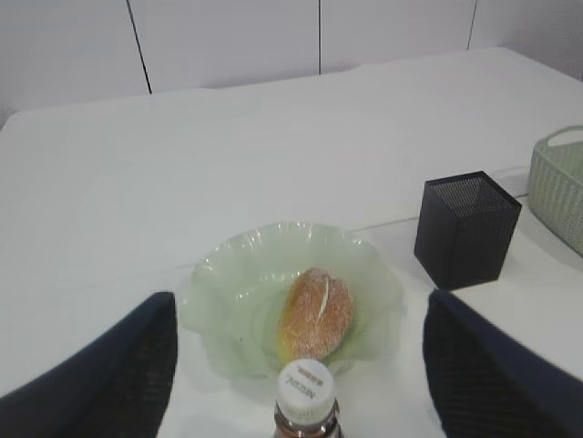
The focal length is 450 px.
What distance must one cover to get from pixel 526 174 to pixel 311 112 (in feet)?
1.34

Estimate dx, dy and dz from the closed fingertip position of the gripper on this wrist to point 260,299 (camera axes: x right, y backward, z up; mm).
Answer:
(-39, -385, -76)

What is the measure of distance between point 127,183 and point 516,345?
0.71 metres

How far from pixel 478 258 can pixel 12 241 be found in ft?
1.98

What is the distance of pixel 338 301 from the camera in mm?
431

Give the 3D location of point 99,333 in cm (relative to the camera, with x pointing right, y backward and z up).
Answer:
(-20.7, -48.5, -13.9)

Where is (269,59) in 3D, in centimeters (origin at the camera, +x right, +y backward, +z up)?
(-5.3, -102.6, 32.9)

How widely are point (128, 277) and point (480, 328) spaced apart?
518 millimetres

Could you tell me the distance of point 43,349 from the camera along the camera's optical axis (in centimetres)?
47.1

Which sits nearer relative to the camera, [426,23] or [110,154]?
[110,154]

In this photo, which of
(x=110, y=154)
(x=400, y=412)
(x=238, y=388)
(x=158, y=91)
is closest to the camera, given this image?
(x=400, y=412)

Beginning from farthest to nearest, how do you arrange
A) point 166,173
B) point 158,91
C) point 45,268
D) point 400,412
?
point 158,91 > point 166,173 > point 45,268 > point 400,412

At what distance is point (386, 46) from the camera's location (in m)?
1.07

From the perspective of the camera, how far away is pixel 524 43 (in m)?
1.16

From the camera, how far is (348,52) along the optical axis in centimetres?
106.1

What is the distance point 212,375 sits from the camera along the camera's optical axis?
0.44 m

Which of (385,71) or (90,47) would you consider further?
(385,71)

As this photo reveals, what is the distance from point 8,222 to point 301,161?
17.67 inches

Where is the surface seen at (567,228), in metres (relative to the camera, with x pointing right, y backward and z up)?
(0.332, -0.544, -0.029)

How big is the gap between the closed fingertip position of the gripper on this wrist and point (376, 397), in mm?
332

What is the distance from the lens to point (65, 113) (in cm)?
96.0

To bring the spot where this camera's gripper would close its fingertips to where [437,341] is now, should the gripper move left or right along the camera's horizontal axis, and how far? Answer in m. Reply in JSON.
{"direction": "right", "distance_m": 0.033}

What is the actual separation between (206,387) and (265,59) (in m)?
0.78

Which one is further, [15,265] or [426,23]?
[426,23]

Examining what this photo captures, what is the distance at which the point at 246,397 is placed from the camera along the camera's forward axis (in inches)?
16.37

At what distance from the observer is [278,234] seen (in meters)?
0.53

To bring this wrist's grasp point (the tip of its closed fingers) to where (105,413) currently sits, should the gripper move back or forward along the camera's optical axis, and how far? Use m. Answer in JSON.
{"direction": "back", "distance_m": 0.043}
